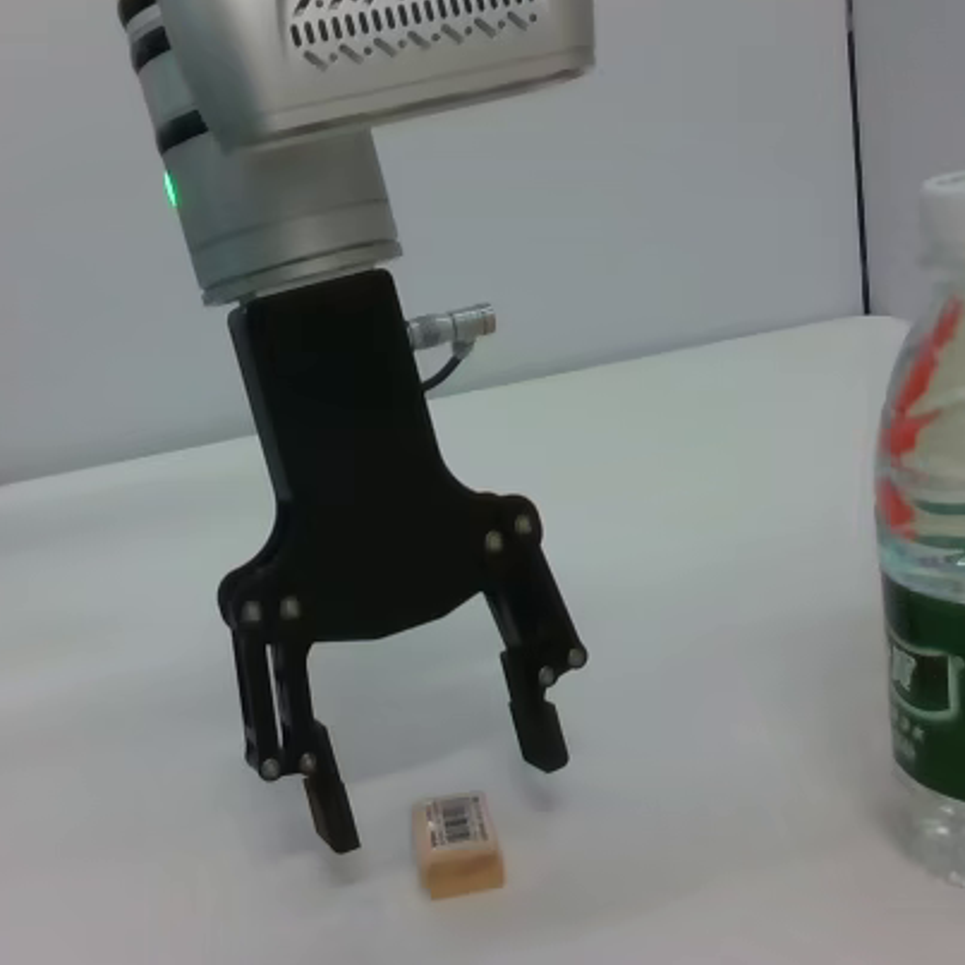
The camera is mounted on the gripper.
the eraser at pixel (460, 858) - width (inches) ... 0.9
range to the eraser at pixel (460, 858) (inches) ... 15.6
